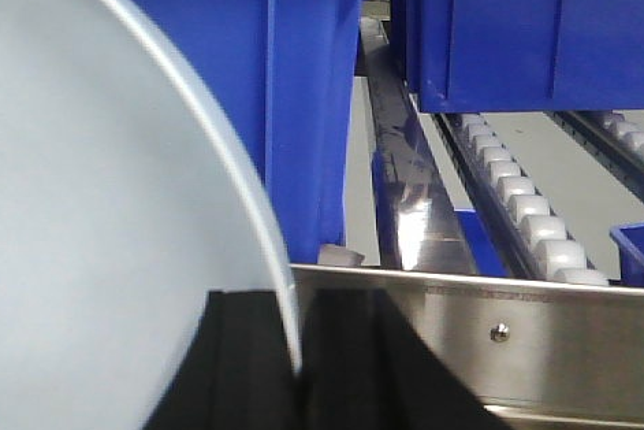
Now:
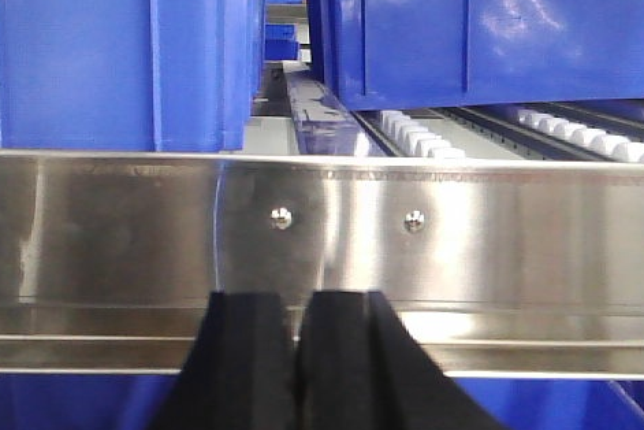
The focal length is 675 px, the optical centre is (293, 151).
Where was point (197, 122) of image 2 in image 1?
[303, 229]
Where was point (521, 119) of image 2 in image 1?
[606, 124]
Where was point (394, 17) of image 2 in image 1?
[481, 22]
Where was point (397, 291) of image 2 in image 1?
[480, 389]
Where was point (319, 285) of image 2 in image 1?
hidden
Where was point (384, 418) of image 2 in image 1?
on the gripper
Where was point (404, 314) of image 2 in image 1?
hidden
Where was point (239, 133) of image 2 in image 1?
[338, 223]
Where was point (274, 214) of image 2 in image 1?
hidden
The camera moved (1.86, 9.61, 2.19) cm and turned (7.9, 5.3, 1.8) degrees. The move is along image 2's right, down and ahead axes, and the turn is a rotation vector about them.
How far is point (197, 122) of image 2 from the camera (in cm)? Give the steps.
Match in image 1: (303, 229)
Lens distortion: small
With the camera's turn undone = (303, 229) rotated by (-7.9, -5.3, -1.8) degrees = (244, 327)
Shift in y = 327 - 122 = 205 px
Pixels from centre = 327 - 151 = 176 px
Depth = (focal length · move down - pixels from centre · move ahead) / shift = (675 · 9.61 - 176 · 2.19) / 205 = (6486.75 - 385.44) / 205 = 6101.31 / 205 = 29.8 cm
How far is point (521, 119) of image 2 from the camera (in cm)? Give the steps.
Match in image 1: (606, 124)
Lens distortion: small
With the camera's turn undone = (606, 124) rotated by (-7.9, -5.3, -1.8) degrees = (534, 208)
Shift in y = 208 - 119 = 89 px
Pixels from centre = 208 - 151 = 57 px
Depth = (focal length · move down - pixels from centre · move ahead) / shift = (675 · 9.61 - 57 · 2.19) / 89 = (6486.75 - 124.83) / 89 = 6361.92 / 89 = 71.5 cm
